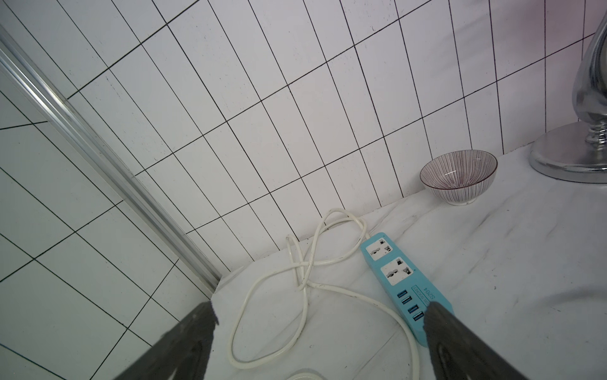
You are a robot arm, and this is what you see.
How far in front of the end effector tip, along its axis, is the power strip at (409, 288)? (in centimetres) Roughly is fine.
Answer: 12 cm
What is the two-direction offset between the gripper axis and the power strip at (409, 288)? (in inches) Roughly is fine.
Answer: right: 5 in, then down: 5 in
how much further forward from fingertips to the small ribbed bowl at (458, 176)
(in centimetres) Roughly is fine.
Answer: 29 cm
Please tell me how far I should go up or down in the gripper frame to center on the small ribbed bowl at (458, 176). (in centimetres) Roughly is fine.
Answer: down: 6 cm
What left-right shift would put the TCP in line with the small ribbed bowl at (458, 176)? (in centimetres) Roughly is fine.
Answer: right: 26 cm
